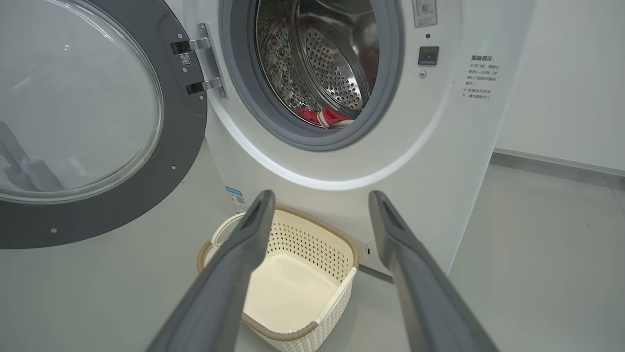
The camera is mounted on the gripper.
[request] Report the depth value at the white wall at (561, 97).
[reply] 66.1 centimetres.
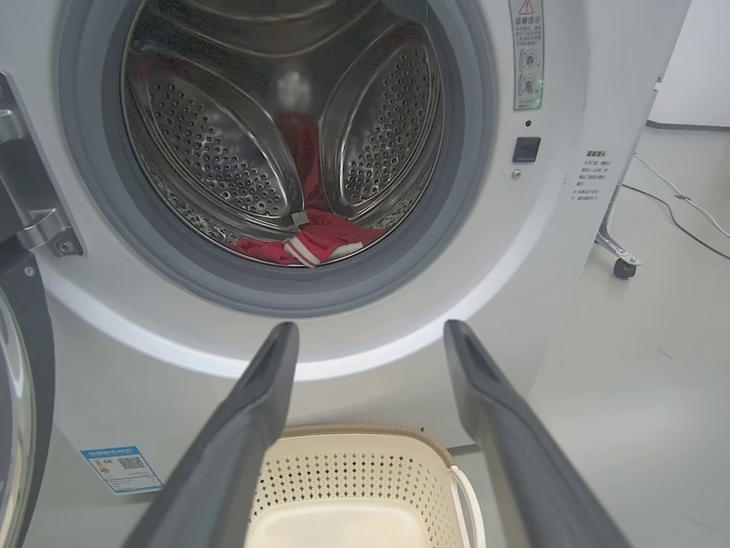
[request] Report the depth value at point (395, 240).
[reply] 36.8 centimetres.
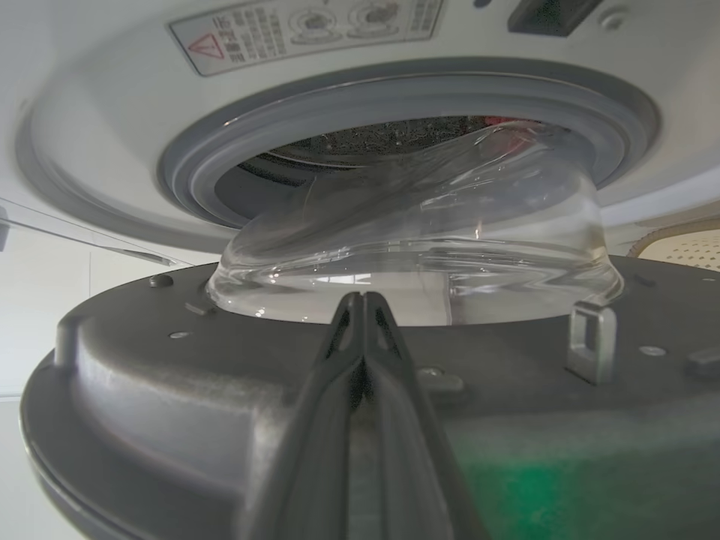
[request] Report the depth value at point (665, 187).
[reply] 26.9 centimetres.
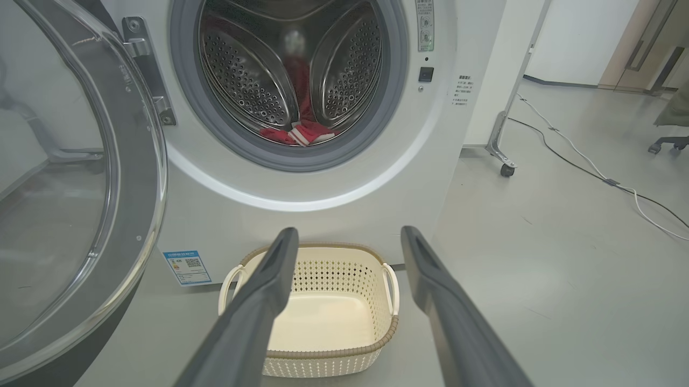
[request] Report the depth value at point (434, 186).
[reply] 53.6 centimetres.
